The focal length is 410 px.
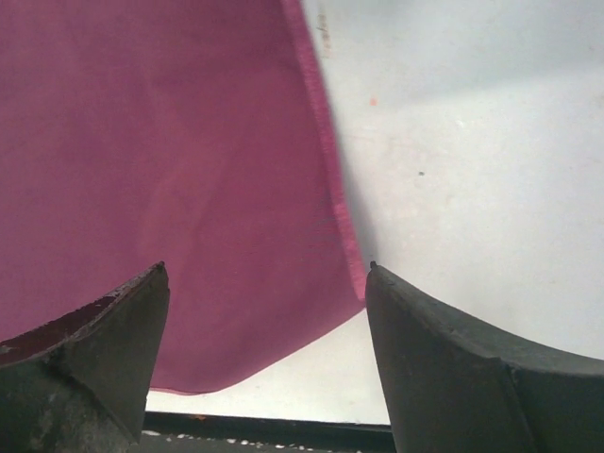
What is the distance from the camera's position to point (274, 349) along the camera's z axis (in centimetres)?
29.1

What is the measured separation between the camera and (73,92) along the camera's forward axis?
0.769 ft

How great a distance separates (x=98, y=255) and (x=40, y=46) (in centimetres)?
14.3

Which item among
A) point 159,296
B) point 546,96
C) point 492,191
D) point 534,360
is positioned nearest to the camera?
point 534,360

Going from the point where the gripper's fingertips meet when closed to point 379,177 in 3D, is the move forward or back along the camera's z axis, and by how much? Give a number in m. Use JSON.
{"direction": "forward", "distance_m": 0.068}

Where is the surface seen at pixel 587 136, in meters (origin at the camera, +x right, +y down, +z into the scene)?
(0.126, -0.040, 0.188)

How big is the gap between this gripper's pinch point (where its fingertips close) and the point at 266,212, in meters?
0.097

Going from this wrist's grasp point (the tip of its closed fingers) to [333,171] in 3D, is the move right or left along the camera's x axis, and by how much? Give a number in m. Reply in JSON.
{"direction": "right", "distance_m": 0.030}

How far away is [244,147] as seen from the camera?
0.741 feet

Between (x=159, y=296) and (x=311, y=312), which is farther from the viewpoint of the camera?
(x=311, y=312)

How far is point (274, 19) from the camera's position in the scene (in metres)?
0.193

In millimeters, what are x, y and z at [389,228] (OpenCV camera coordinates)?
(48, 1, 230)

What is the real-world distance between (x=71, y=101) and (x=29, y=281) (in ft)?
0.576

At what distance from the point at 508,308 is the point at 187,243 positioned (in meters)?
0.197

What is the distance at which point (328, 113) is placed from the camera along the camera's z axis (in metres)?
0.208

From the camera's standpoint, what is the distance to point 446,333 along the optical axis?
3.52 inches

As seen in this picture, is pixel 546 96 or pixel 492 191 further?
pixel 492 191

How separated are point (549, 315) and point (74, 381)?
0.239 m

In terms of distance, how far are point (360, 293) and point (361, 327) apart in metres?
0.032

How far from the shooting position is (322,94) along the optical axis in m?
0.204

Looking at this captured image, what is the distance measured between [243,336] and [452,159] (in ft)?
0.601

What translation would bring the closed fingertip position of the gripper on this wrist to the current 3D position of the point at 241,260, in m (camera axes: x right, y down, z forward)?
(-0.026, 0.005, 0.113)

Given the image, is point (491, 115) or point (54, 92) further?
point (54, 92)

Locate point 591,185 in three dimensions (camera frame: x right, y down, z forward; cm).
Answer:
(13.3, -1.9, 19.7)

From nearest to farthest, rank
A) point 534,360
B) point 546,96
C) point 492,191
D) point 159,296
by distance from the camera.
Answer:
point 534,360
point 159,296
point 546,96
point 492,191

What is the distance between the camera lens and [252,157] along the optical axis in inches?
8.97

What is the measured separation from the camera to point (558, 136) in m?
0.191
